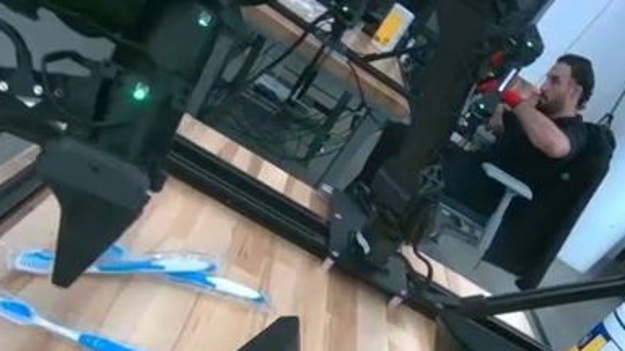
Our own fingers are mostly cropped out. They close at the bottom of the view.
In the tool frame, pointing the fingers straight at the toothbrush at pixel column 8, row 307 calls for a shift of 243 mm to the left and 118 mm down.
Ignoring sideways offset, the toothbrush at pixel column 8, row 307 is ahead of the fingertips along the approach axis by 247 mm.
